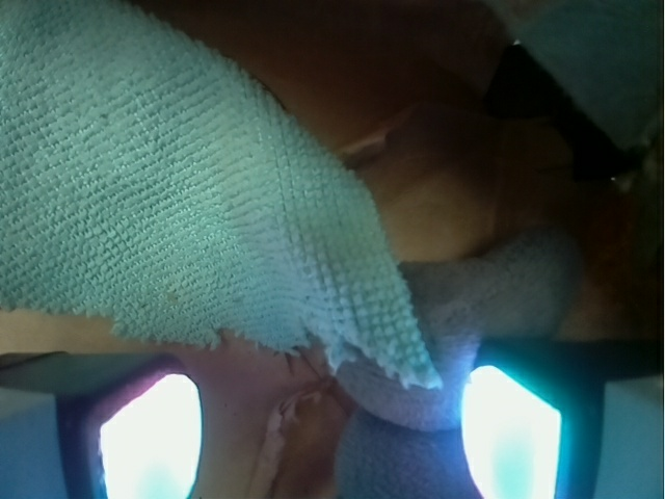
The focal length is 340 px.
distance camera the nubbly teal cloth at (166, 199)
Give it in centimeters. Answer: Approximately 7.3 centimeters.
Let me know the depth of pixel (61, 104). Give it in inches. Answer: Approximately 2.5 inches.
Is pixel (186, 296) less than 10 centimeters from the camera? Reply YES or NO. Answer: YES.
